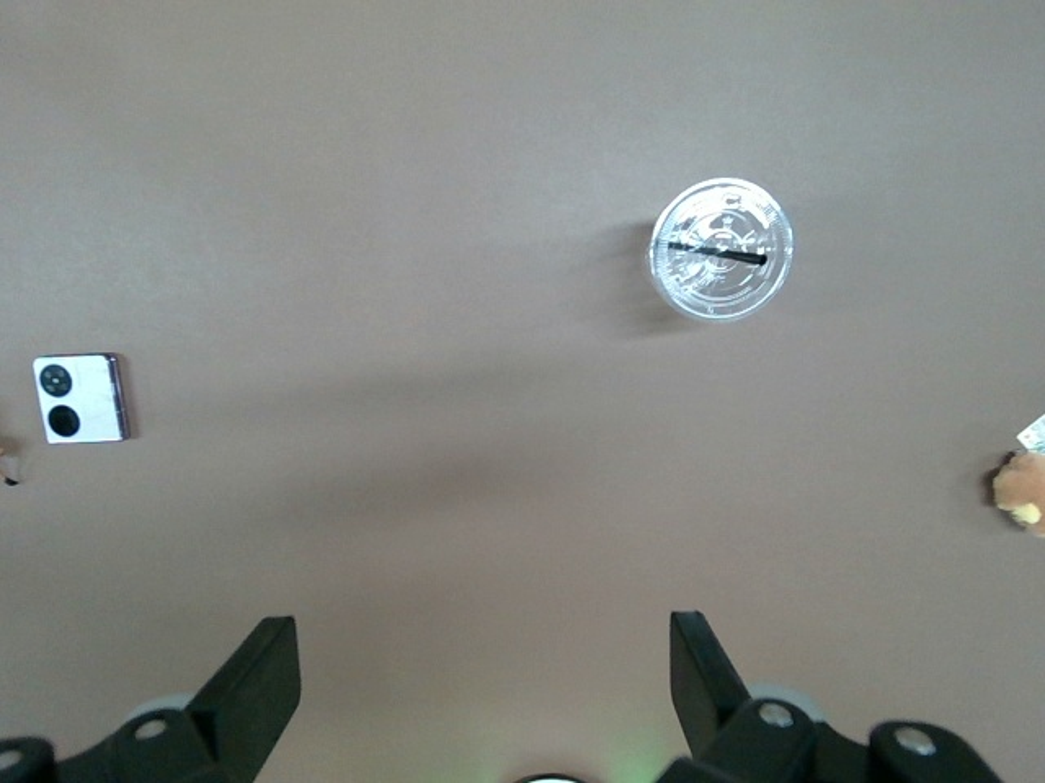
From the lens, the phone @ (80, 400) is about 60.7 centimeters away.
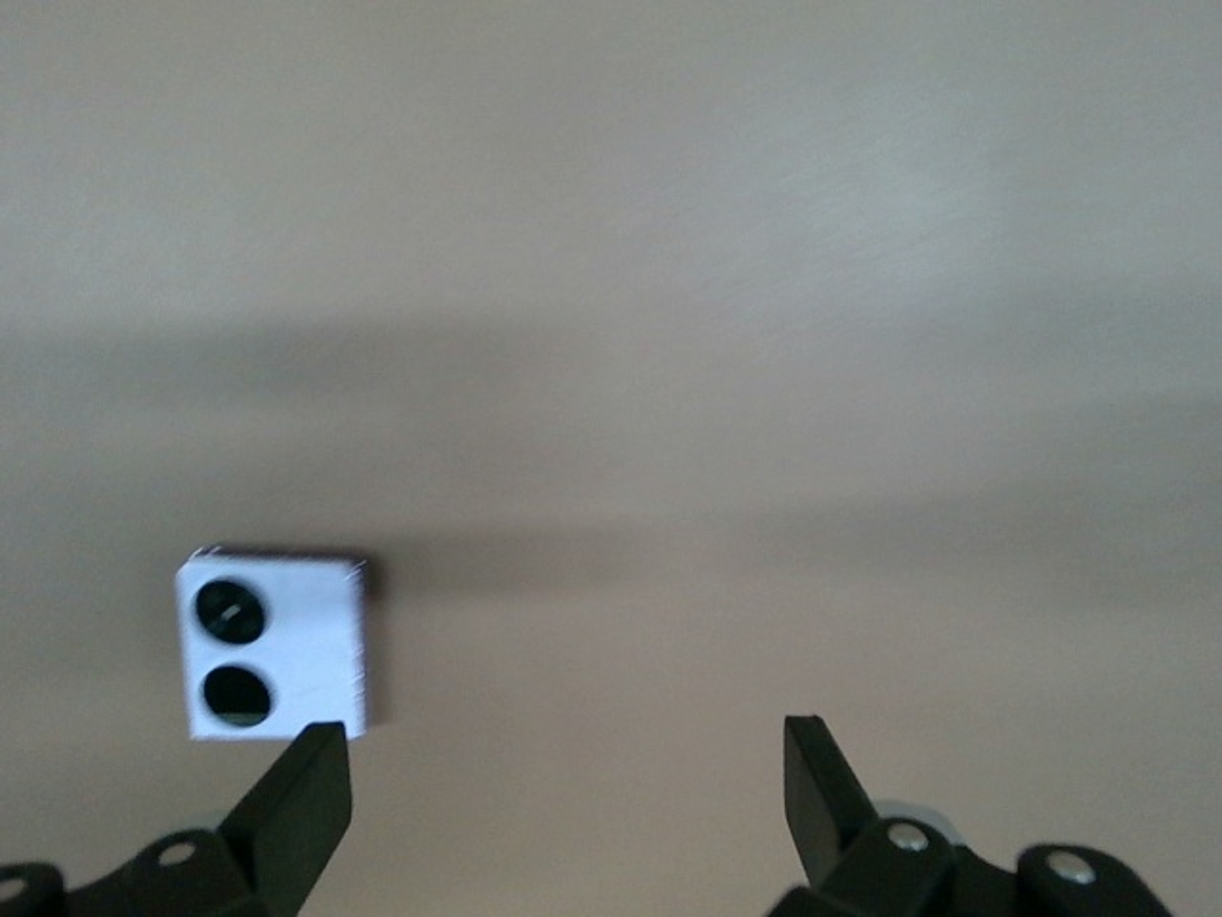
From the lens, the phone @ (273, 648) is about 31.7 centimeters away.
